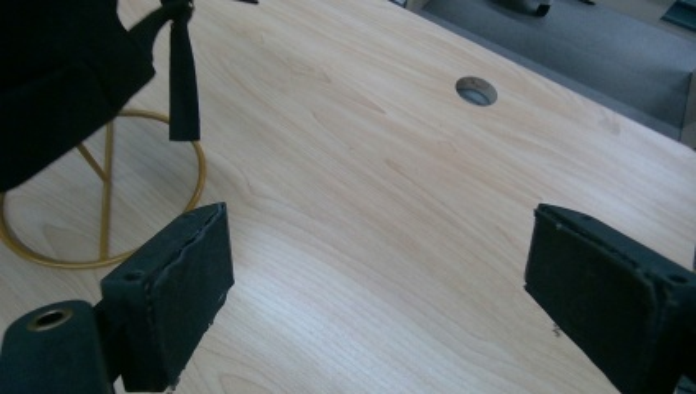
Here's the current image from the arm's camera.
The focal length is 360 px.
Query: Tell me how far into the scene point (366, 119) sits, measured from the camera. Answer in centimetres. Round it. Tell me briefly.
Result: Roughly 37 centimeters.
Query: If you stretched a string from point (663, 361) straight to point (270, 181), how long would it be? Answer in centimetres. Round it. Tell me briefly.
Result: About 29 centimeters, straight-line.
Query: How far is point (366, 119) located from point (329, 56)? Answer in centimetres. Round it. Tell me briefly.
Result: My estimate is 10 centimeters.
